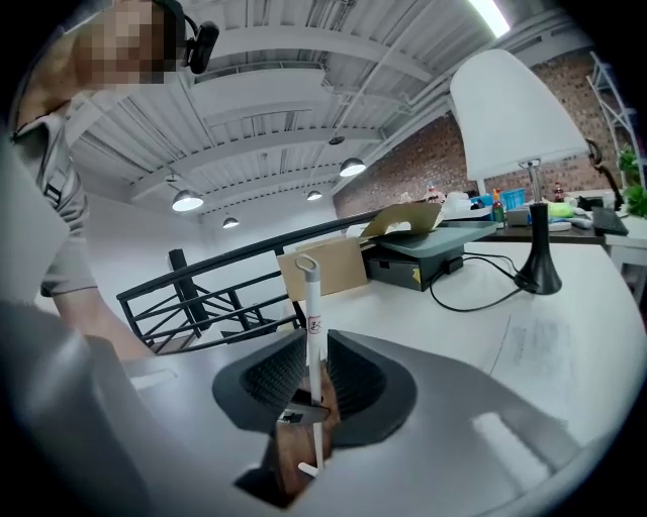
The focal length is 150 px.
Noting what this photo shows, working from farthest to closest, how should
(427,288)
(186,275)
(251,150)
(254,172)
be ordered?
(254,172)
(251,150)
(186,275)
(427,288)

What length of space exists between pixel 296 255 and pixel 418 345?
0.316 meters

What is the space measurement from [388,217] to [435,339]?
0.797 feet

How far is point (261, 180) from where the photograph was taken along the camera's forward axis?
4106mm

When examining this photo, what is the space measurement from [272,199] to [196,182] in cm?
317.1

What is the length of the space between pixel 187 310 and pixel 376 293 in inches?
90.20

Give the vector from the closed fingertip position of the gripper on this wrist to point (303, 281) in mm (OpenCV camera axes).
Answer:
(-34, 22, 291)

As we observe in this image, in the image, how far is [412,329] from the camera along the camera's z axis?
19.0 centimetres

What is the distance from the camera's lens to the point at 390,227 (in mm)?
364

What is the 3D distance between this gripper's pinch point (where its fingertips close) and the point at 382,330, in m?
0.165

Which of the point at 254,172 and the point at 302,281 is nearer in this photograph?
the point at 302,281

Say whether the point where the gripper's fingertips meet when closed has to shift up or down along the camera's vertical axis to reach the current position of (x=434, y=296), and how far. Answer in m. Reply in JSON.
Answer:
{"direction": "down", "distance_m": 0.027}

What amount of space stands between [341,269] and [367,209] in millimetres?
4797

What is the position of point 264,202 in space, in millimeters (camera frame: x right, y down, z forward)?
(-2210, -2037, 5773)

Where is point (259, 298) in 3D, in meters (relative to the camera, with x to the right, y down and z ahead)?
(-2.389, 1.815, 5.702)

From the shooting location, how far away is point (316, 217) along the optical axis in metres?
6.438

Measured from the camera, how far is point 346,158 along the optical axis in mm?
4334

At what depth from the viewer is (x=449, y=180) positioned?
205.2cm

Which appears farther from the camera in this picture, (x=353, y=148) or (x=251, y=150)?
(x=353, y=148)

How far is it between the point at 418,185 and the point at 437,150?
31.96 inches

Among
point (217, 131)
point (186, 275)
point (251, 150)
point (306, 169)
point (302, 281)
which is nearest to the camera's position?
point (302, 281)

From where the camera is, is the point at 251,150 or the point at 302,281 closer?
the point at 302,281

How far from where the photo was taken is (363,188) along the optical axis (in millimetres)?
4535

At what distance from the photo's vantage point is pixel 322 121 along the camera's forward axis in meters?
2.405

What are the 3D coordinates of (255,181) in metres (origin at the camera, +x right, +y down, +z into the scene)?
(-1.887, -2.120, 4.061)

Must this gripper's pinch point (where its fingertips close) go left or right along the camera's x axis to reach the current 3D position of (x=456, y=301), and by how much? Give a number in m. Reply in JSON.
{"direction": "right", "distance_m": 0.241}

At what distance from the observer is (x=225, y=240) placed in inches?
213.36
